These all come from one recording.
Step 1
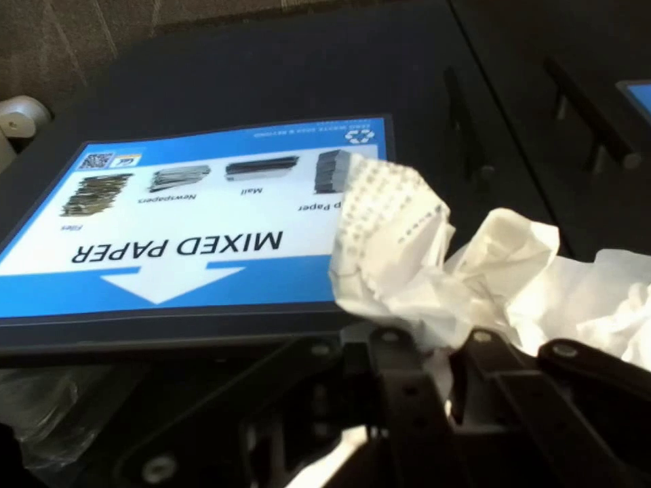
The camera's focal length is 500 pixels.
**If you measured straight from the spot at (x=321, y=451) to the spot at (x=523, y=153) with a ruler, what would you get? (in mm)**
approx. 302 mm

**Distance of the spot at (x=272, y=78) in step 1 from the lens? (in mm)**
approx. 533 mm

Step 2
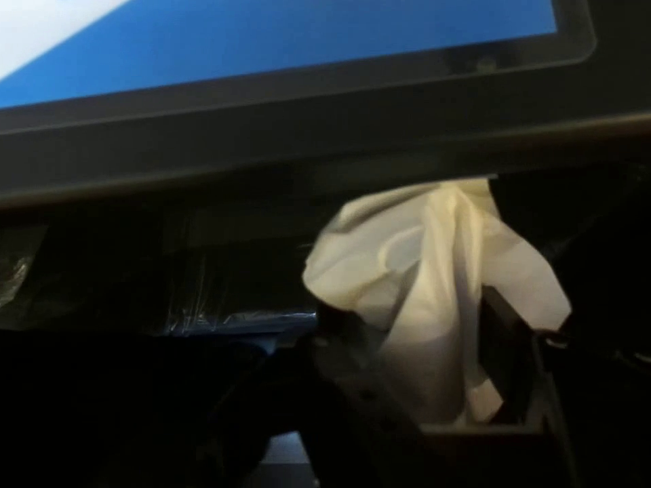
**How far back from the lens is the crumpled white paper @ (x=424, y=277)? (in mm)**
approx. 142 mm

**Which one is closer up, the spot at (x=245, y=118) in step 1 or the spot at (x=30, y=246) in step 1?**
the spot at (x=30, y=246) in step 1

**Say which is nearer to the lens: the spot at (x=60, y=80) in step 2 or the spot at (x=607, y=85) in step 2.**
the spot at (x=607, y=85) in step 2

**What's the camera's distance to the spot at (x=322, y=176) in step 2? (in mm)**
approx. 112 mm

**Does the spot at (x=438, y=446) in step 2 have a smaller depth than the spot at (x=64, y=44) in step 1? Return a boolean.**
true

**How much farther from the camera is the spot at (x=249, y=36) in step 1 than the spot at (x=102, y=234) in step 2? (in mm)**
257 mm

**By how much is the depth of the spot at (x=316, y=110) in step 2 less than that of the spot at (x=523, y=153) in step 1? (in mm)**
251 mm

